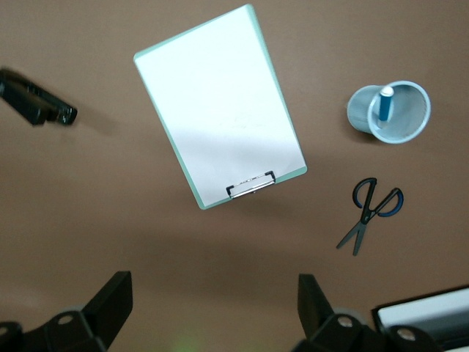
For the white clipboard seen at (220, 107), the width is 0.22 m.
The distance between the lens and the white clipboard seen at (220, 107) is 0.51 m.
